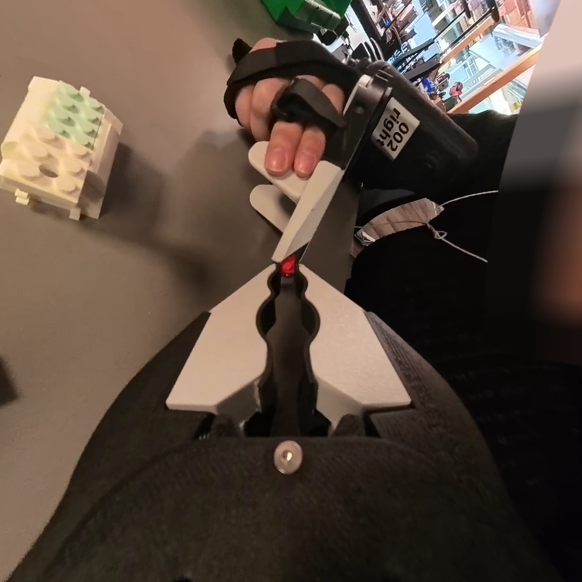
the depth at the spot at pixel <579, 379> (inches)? Around 6.4 in.
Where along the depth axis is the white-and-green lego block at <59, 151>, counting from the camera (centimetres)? Roughly 7.9 cm from the viewpoint.
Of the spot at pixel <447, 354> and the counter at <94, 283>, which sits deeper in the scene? I'd go with the spot at pixel <447, 354>.
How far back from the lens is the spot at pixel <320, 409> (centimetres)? It's about 7.5 cm away.
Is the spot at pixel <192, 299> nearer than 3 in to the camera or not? No.
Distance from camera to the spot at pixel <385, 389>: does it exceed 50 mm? Yes.
